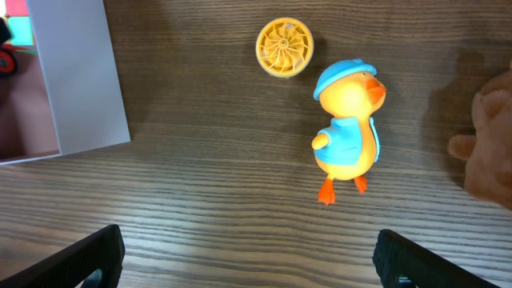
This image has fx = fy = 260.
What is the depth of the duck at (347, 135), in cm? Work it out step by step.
True span ≈ 10.1 cm
Edges: (345, 180), (351, 59)
Span in the image = √((351 − 345)² + (180 − 59)²) = 121 px
Distance = focal length × true span / span in the image = 260 × 10.1 / 121 = 21.7 cm
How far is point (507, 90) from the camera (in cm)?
19.4
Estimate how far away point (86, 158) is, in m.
0.31
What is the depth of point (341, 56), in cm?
24.9
